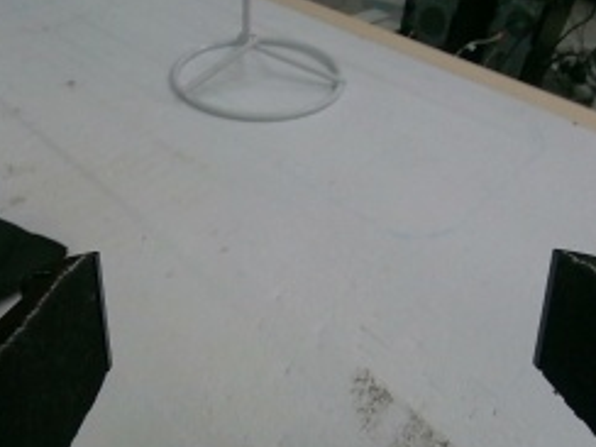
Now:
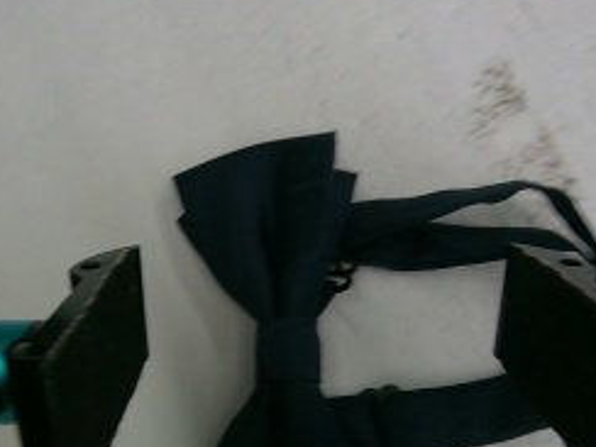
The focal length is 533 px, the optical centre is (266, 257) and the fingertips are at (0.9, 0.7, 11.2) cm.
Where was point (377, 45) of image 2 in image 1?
[272, 382]
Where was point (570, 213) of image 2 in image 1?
out of view
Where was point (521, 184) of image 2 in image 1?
out of view
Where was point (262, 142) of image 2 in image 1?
out of view
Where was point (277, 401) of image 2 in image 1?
out of view
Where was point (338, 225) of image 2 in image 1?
out of view
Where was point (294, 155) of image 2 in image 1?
out of view
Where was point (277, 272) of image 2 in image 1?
out of view
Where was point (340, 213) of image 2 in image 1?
out of view
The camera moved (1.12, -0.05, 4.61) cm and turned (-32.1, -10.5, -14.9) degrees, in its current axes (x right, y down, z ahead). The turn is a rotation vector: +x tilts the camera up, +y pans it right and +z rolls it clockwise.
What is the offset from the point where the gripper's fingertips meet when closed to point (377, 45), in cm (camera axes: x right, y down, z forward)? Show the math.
Same point in image 1: (272, 382)
Lens distortion: small
Corrected for the turn = (272, 382) rotated by (32.1, 10.5, 14.9) degrees = (381, 88)
Disparity in y = 88 - 45 = 43 px
Pixels from centre = 88 - 257 = -169 px
Depth = (focal length * move down - pixels from centre * move ahead) / disparity = (533 * (-0.05) - (-169) * 4.61) / 43 = (-26.65 - (-779.09)) / 43 = 752.44 / 43 = 17.5 cm
Right of the camera = (x - centre x) * depth / focal length = (377 - 266) * 17.5 / 533 = 3.6 cm
Down from the camera = (y - centre y) * depth / focal length = (45 - 257) * 17.5 / 533 = -7.0 cm
From the fingertips = (right, down, depth) - fingertips = (3.6, -7.0, 17.5) - (0.9, 0.7, 11.2) = (2.7, -7.7, 6.3) cm
Is that point where the fingertips would close? no
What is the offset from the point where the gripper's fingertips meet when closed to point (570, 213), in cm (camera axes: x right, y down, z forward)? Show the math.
Same point in image 1: out of view, so can't triangulate
Depth by eye: about 15.8 cm
Right of the camera = (x - centre x) * depth / focal length = (570 - 266) * 15.8 / 533 = 9.0 cm
Down from the camera = (y - centre y) * depth / focal length = (213 - 257) * 15.8 / 533 = -1.3 cm
From the fingertips = (right, down, depth) - fingertips = (9.0, -1.3, 15.8) - (0.9, 0.7, 11.2) = (8.1, -2.0, 4.6) cm
Is that point where the fingertips would close? no
